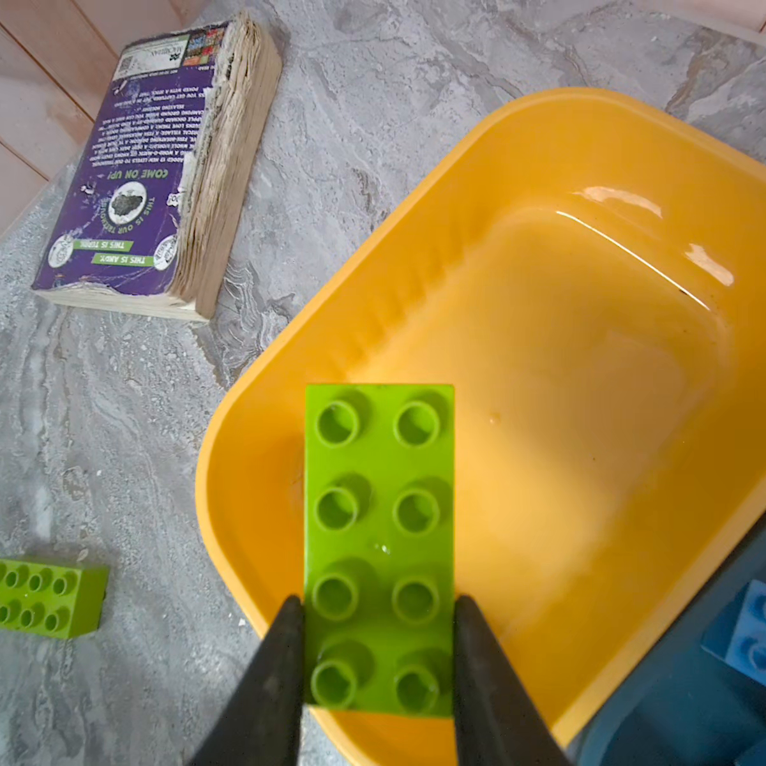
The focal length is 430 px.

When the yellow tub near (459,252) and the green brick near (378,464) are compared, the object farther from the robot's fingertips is the yellow tub.
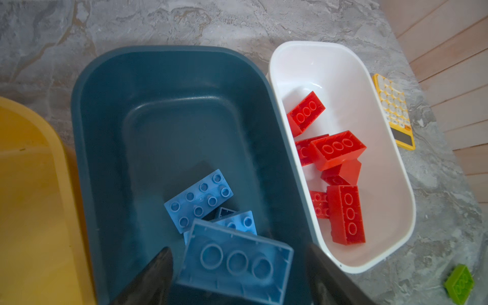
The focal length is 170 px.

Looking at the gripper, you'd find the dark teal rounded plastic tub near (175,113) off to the left in this shot.
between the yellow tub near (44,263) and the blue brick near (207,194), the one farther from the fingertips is the yellow tub.
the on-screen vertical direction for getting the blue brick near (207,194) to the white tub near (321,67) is up
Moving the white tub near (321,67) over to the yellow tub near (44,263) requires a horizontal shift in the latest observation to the left.
